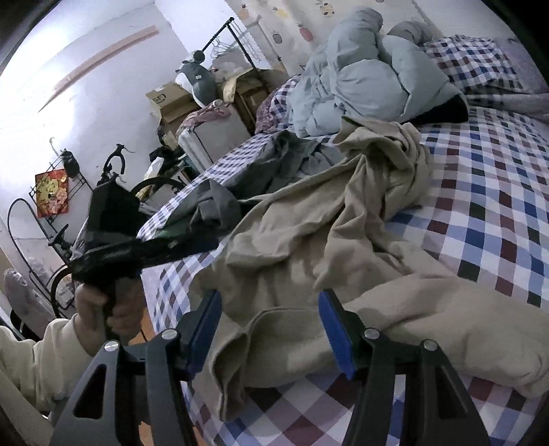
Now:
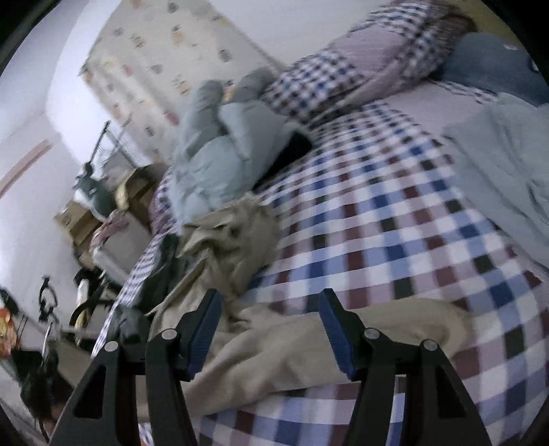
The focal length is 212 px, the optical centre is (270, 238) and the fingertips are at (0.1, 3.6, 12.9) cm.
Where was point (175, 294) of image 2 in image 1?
[296, 188]
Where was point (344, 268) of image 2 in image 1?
[499, 252]
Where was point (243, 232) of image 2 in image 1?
[412, 156]
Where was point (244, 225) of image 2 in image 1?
[413, 151]
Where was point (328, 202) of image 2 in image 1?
[485, 178]
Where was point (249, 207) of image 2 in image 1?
[414, 137]
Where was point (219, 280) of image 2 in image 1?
[370, 193]
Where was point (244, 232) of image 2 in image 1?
[413, 157]
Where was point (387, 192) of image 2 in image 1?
[535, 205]
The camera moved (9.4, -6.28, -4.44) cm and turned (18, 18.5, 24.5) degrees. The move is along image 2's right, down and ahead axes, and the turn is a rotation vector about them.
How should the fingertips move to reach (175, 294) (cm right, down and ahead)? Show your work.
Match in image 1: (296, 188)
Lens distortion: too large to triangulate
Depth ≈ 32.7 cm
Right of the camera ≈ -16.2 cm
Down from the camera ≈ 9.6 cm
Offset = (right, down, depth) - fingertips = (-16.2, 9.6, 32.7) - (0.1, 3.6, 12.9) = (-16.3, 6.0, 19.8) cm
Between the fingers? no
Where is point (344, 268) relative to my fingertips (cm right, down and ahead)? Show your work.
Match in image 1: (499, 252)
Lens distortion: too large to triangulate
Depth ≈ 23.3 cm
Right of the camera ≈ 8.6 cm
Down from the camera ≈ 3.5 cm
Offset = (right, down, depth) - fingertips = (8.6, 3.5, 23.3) - (0.1, 3.6, 12.9) = (8.5, -0.1, 10.4) cm
Between the fingers? no
